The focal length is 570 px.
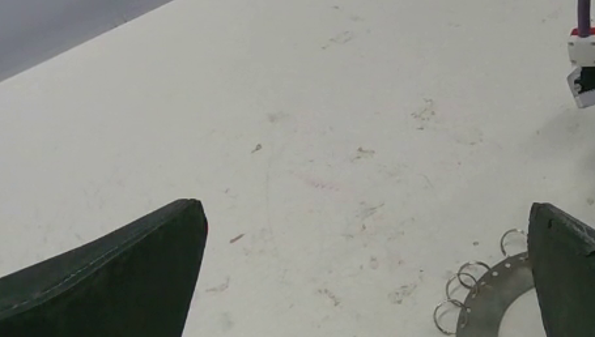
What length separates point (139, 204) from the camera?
1.660ft

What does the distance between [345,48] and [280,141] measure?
13.2cm

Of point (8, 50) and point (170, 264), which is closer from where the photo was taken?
point (170, 264)

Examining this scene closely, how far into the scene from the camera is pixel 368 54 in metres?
0.56

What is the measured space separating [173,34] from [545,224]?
23.11 inches

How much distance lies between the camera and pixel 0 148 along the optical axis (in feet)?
1.95

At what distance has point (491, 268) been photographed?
388 millimetres

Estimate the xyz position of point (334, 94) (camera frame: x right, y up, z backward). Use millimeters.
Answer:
(36, 70, -537)

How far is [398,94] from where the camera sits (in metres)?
0.52

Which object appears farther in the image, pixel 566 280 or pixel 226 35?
pixel 226 35

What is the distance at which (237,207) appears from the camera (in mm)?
479

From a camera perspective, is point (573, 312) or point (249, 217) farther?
point (249, 217)

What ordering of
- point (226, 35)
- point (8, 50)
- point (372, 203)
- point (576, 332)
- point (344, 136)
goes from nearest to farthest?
1. point (576, 332)
2. point (372, 203)
3. point (344, 136)
4. point (226, 35)
5. point (8, 50)

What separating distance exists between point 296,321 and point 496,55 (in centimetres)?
31.0

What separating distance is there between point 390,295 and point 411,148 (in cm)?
13.5

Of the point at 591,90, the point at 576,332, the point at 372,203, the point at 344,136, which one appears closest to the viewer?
the point at 576,332

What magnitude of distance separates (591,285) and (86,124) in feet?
1.83

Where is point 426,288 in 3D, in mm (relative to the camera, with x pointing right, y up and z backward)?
(92, -84, -392)

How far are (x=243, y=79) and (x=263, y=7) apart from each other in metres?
0.12

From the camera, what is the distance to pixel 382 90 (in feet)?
1.72

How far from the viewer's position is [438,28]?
563 millimetres

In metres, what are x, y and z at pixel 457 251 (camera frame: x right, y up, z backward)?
(0.117, -0.061, -0.403)

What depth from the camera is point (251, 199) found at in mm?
481
